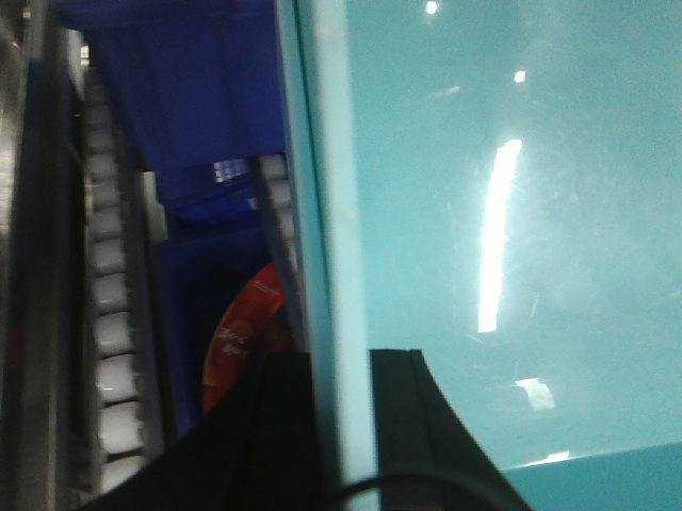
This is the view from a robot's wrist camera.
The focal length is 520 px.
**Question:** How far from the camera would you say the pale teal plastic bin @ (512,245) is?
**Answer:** 20 cm

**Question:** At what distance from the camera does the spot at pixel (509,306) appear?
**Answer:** 20 cm

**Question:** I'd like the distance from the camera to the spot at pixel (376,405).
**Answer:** 9 cm

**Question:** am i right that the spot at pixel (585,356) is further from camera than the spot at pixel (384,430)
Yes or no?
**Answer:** yes

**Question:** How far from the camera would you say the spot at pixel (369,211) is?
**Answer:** 20 cm

